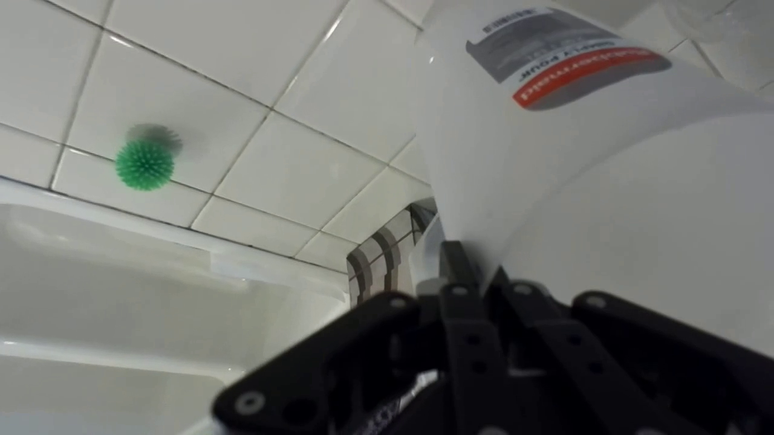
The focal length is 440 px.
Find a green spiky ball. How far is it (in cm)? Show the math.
Position in the image: (144, 164)
Endpoints: (144, 139), (144, 190)
Span in pixels = 190 - 139 = 51 px
Real span ~ 3.7 cm
Distance = focal length * real span / span in pixels = 440 * 3.7 / 51 = 31.9 cm
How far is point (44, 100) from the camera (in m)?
0.297
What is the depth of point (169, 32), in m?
0.272
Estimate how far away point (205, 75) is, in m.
0.298
